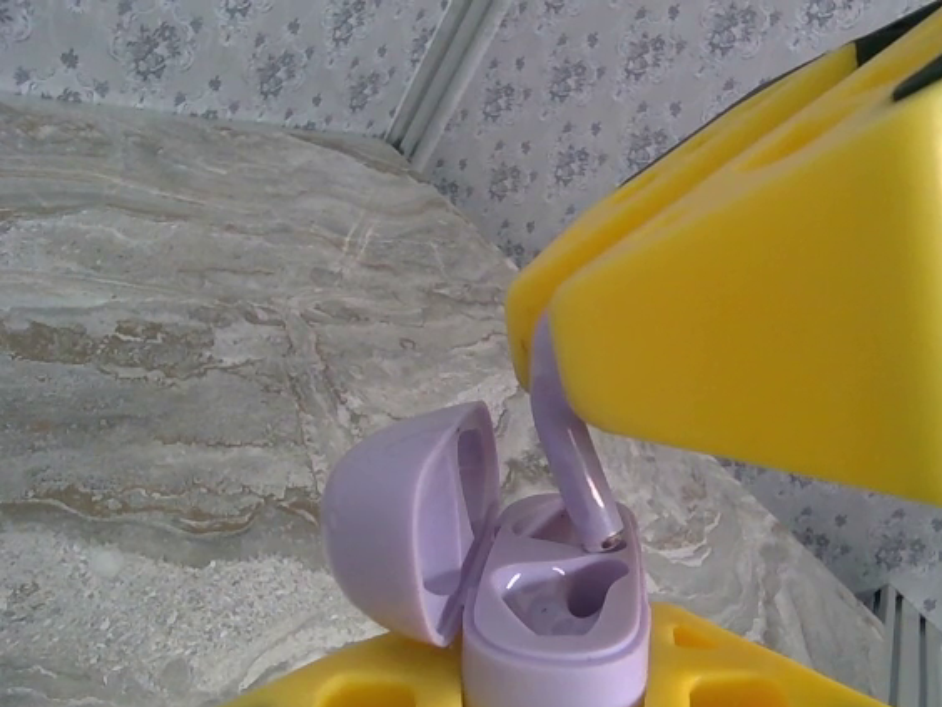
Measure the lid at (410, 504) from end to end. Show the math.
True span ~ 2.4 cm
Endpoints: (373, 619), (442, 410)
Span in pixels = sqrt((442 - 373)**2 + (619 - 410)**2) = 220 px
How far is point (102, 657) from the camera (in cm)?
23.9
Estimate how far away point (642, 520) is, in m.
0.492
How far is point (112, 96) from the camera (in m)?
0.502
